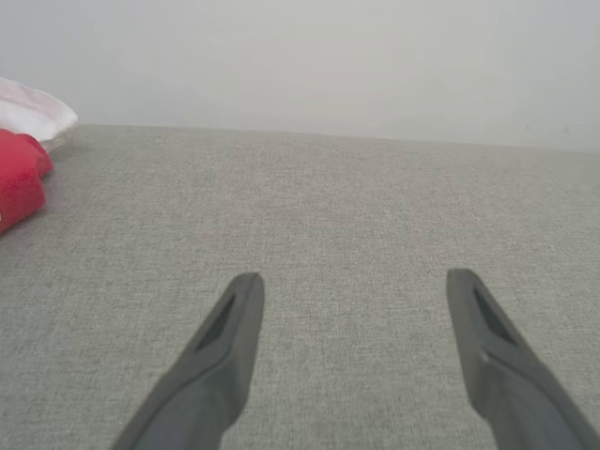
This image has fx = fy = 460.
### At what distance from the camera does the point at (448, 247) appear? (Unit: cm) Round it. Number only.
29

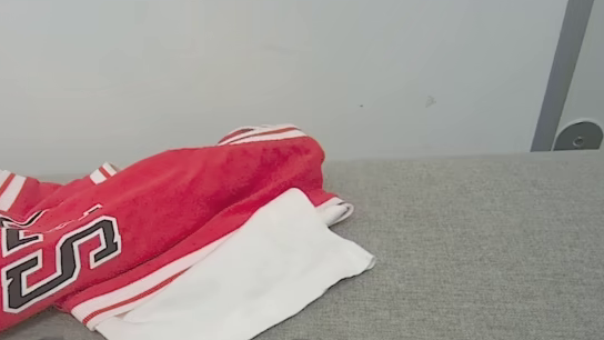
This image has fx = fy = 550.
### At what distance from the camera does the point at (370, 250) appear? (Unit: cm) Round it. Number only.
32

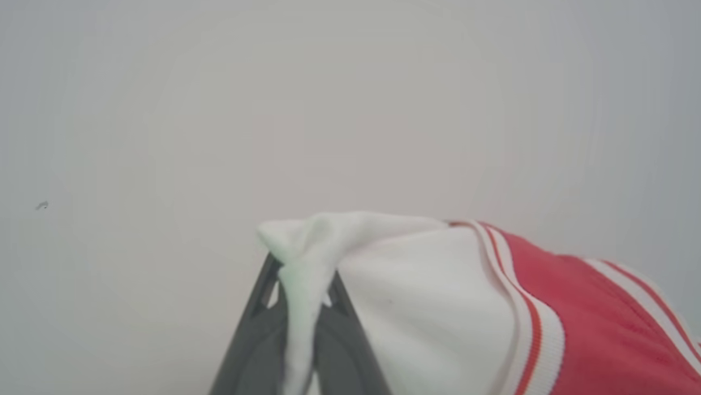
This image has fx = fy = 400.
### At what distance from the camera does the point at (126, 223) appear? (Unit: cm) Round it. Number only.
24

